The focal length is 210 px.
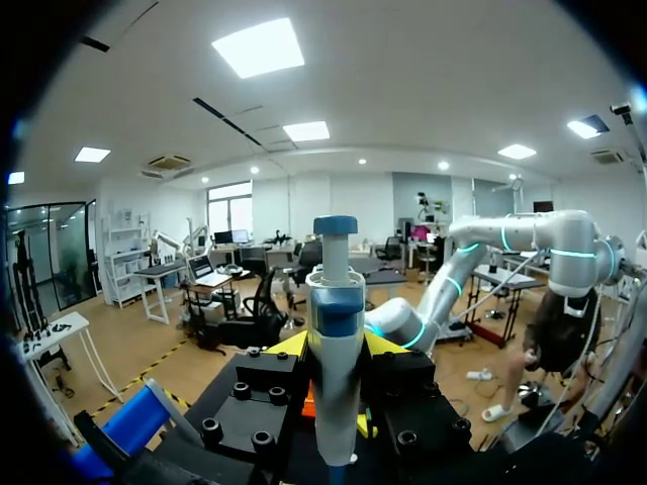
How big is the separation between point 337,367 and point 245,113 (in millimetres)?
2764

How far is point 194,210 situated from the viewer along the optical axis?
17.057 ft

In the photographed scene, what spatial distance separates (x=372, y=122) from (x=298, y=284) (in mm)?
2487

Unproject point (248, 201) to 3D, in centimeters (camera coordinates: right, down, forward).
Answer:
(-231.8, -138.8, 535.2)

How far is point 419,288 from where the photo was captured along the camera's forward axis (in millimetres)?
3843

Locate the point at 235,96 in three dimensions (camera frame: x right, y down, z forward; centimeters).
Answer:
(-101.4, -160.2, 158.4)

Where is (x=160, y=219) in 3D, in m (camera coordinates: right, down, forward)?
(-4.150, -0.796, 3.836)

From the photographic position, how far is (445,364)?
1.610 meters

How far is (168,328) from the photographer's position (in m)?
2.136

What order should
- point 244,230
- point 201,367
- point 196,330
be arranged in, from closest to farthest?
point 201,367, point 196,330, point 244,230

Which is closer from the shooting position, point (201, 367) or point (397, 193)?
point (201, 367)

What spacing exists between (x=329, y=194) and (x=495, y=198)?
4807 millimetres

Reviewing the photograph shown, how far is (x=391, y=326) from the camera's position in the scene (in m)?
0.481

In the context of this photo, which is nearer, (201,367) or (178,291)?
(201,367)

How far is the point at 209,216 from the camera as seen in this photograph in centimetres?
544.7

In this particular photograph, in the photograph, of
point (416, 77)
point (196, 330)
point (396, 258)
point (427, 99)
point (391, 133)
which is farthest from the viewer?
point (396, 258)

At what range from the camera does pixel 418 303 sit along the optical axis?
10.296ft

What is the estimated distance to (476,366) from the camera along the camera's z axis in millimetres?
1463

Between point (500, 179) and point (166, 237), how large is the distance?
24.808ft

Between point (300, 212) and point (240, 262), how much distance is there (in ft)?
6.747

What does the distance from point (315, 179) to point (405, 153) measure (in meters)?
2.387

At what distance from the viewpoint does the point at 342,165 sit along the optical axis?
4490 millimetres

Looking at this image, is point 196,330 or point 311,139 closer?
point 196,330
